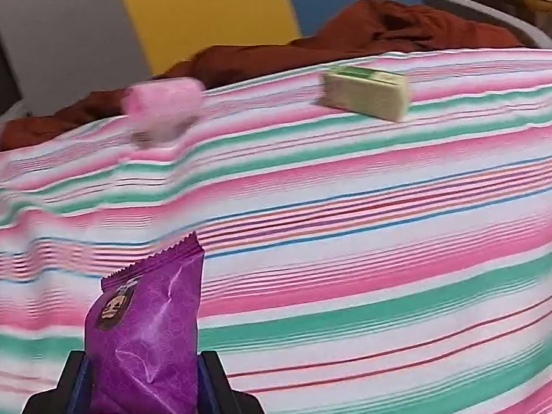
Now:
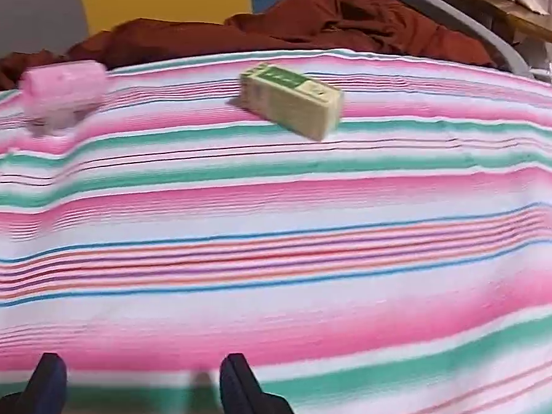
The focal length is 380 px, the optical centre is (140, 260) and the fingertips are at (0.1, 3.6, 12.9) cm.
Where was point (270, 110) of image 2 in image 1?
[350, 102]
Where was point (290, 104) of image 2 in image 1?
[367, 93]
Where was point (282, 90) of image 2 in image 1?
[359, 81]
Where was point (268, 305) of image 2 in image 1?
[393, 239]
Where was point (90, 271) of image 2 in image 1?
[229, 235]
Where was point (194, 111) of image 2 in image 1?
[284, 112]
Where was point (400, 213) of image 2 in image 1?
[476, 164]
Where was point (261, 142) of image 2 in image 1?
[348, 128]
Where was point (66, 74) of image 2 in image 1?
[169, 88]
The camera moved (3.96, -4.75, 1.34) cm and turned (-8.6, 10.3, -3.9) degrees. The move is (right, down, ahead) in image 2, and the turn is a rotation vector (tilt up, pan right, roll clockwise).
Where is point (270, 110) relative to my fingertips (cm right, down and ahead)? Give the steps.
Match in image 1: (350, 102)
Lens distortion: too large to triangulate
Estimated depth ≈ 24.1 cm
Right of the camera ≈ 9.1 cm
Down from the camera ≈ -10.6 cm
Offset = (right, down, depth) - fingertips = (9.1, -10.6, 24.1) - (0.1, 3.6, 12.9) = (9.0, -14.2, 11.2) cm
Between the fingers? no
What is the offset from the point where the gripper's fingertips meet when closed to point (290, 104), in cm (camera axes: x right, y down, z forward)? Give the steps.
Match in image 1: (367, 93)
Lens distortion: too large to triangulate
Estimated depth ≈ 22.5 cm
Right of the camera ≈ 10.0 cm
Down from the camera ≈ -10.5 cm
Offset = (right, down, depth) - fingertips = (10.0, -10.5, 22.5) - (0.1, 3.6, 12.9) = (9.9, -14.1, 9.6) cm
Between the fingers? no
